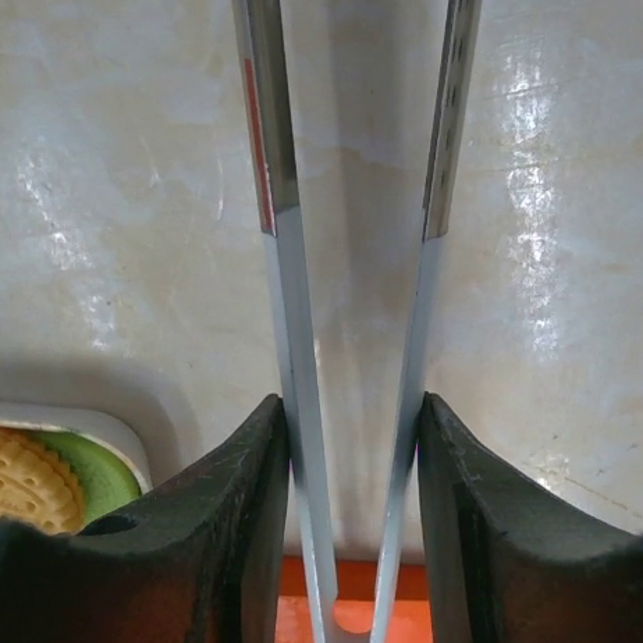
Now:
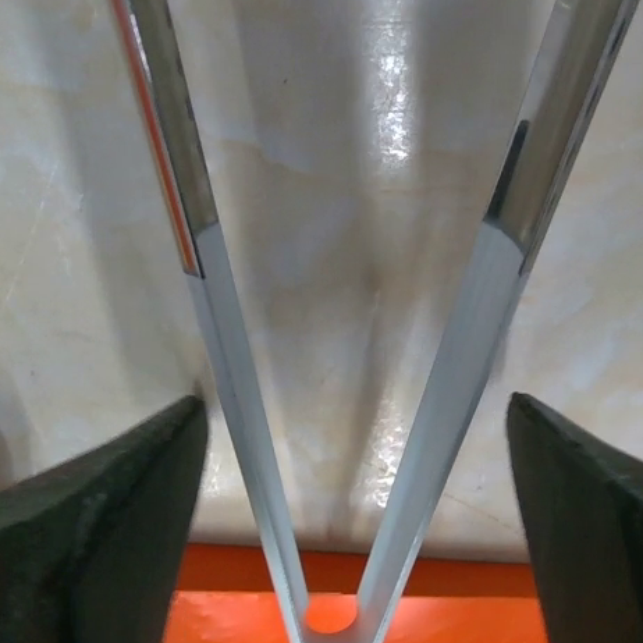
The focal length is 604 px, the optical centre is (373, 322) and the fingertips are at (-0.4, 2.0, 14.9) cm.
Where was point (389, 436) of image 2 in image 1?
[500, 415]
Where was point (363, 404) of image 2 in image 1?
[472, 383]
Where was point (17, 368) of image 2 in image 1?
[179, 360]
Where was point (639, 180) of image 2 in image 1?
out of view
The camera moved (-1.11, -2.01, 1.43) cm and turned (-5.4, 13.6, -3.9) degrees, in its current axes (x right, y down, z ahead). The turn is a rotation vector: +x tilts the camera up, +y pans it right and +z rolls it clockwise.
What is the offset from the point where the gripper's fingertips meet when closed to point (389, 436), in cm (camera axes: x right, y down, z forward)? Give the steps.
Match in image 1: (500, 415)
Lens distortion: small
With the camera's turn undone = (500, 415) rotated by (5.4, -13.6, 3.9) degrees = (350, 359)
Shift in y = 359 - 436 = -77 px
Pixels from centre = 359 - 322 = 37 px
Depth = (focal length * move down - pixels from centre * move ahead) / shift = (604 * (-2.01) - 37 * 1.43) / (-77) = (-1214.04 - 52.91) / (-77) = -1266.95 / (-77) = 16.5 cm
Right of the camera = (x - centre x) * depth / focal length = (389 - 373) * 16.5 / 604 = 0.4 cm
Down from the camera = (y - centre y) * depth / focal length = (436 - 322) * 16.5 / 604 = 3.1 cm
Offset = (right, down, depth) - fingertips = (0.4, 3.1, 16.5) - (-0.4, 2.0, 14.9) = (0.8, 1.1, 1.6) cm
Would the fingertips close on that exact spot? no
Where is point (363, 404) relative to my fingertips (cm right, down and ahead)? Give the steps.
Match in image 1: (472, 383)
Lens distortion: small
With the camera's turn undone = (472, 383) rotated by (5.4, -13.6, 3.9) degrees = (325, 327)
Shift in y = 327 - 404 = -77 px
Pixels from centre = 327 - 322 = 5 px
Depth = (focal length * move down - pixels from centre * move ahead) / shift = (604 * (-2.01) - 5 * 1.43) / (-77) = (-1214.04 - 7.15) / (-77) = -1221.19 / (-77) = 15.9 cm
Right of the camera = (x - centre x) * depth / focal length = (363 - 373) * 15.9 / 604 = -0.3 cm
Down from the camera = (y - centre y) * depth / focal length = (404 - 322) * 15.9 / 604 = 2.2 cm
Offset = (right, down, depth) - fingertips = (-0.3, 2.2, 15.9) - (-0.4, 2.0, 14.9) = (0.1, 0.2, 1.0) cm
Would the fingertips close on that exact spot? maybe
